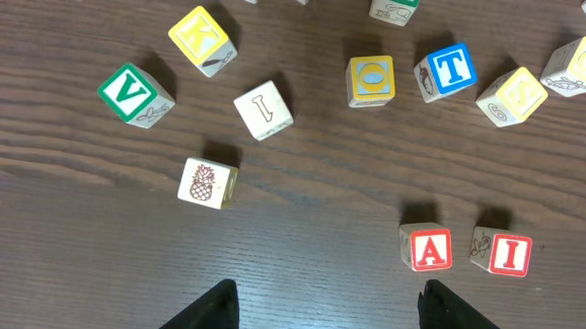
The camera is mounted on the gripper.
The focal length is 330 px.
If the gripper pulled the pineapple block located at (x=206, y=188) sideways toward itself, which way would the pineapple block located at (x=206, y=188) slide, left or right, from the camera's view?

right

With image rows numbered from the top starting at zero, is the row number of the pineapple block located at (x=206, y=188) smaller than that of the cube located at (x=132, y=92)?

no

